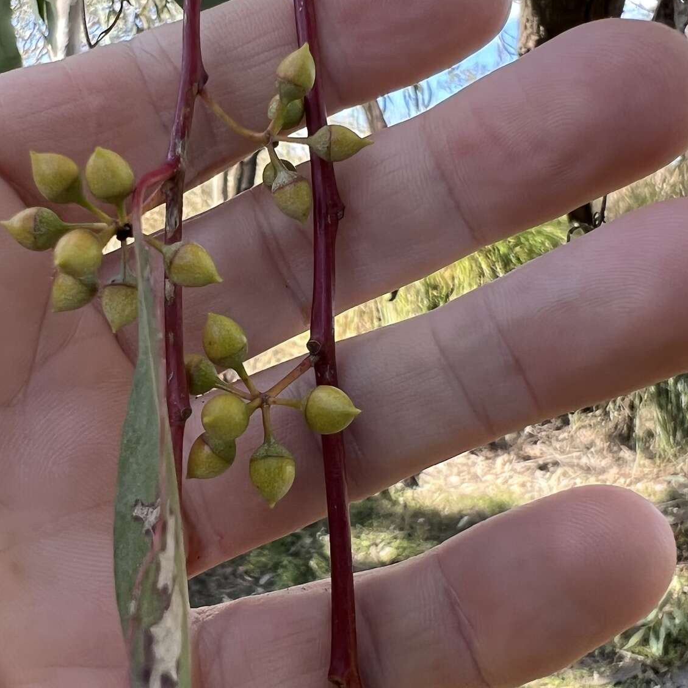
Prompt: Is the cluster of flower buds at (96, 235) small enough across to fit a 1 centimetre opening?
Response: no

